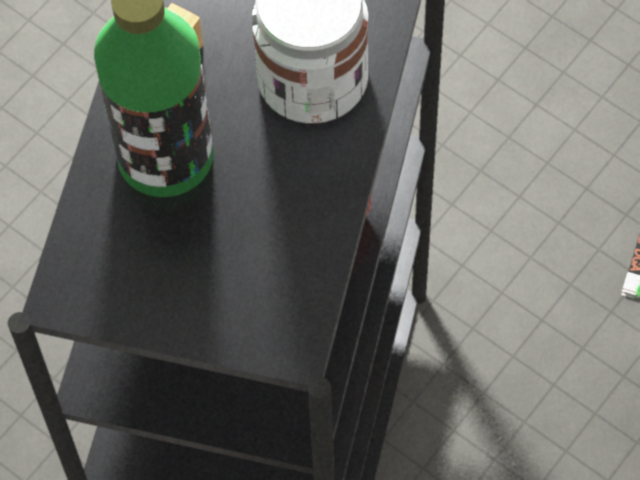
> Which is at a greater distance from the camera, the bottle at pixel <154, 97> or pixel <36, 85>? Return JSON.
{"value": "pixel <36, 85>"}
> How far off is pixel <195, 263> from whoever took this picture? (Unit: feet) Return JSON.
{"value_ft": 4.4}
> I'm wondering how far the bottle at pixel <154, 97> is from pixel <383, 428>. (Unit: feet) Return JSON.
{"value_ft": 2.5}
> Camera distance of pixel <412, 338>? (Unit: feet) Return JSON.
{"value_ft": 6.5}
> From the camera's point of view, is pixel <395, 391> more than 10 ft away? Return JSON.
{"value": false}
